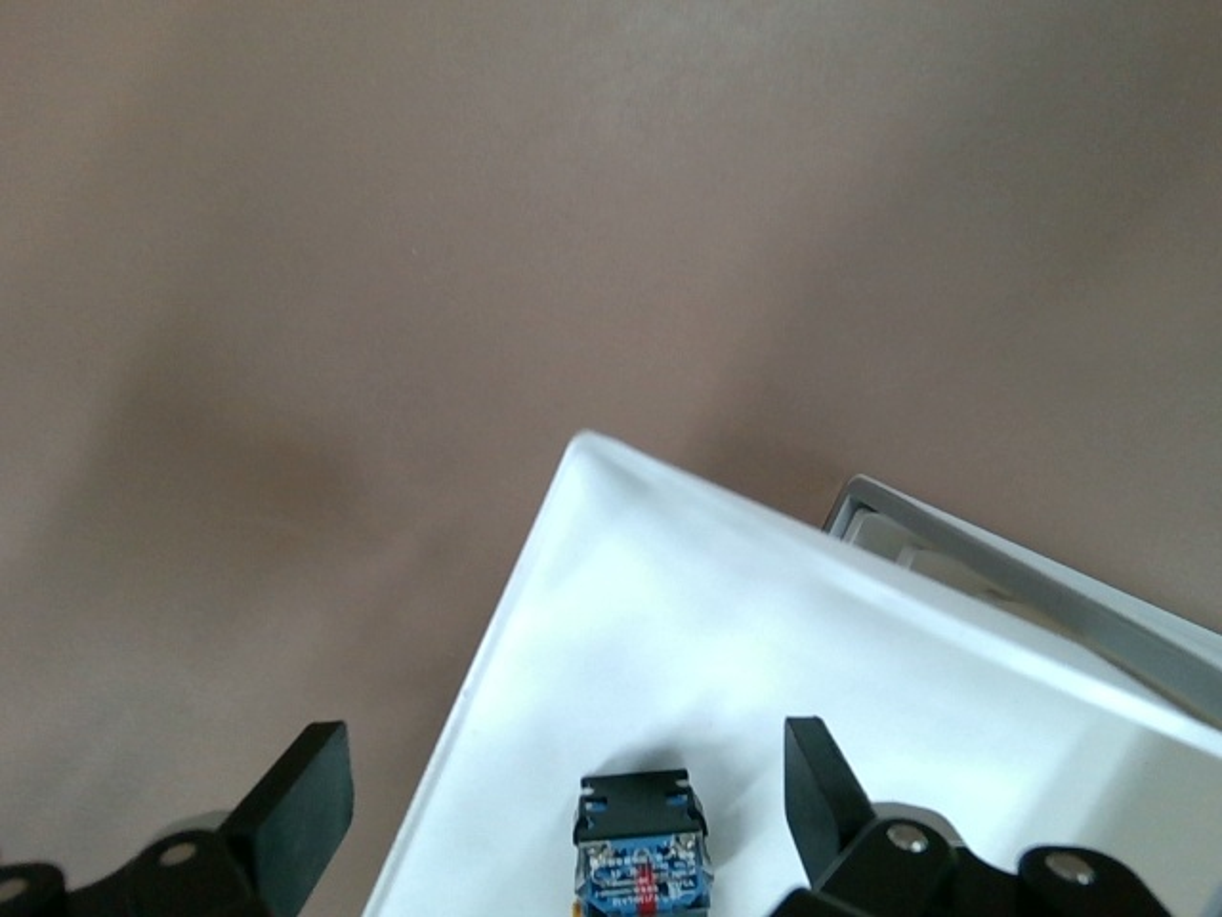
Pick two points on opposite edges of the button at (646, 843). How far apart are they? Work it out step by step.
True size ~ 3.5 cm
Opposite edges: (575, 843), (705, 843)
Apparent size = 705 - 575 = 130 px
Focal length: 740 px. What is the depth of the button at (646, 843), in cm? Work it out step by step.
Depth = focal length * true size / apparent size = 740 * 3.5 / 130 = 19.9 cm
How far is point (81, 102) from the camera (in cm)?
36.9
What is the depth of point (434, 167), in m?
0.382
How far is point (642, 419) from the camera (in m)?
0.412
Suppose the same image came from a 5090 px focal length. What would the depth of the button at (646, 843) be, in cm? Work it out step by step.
Depth = focal length * true size / apparent size = 5090 * 3.5 / 130 = 137.0 cm
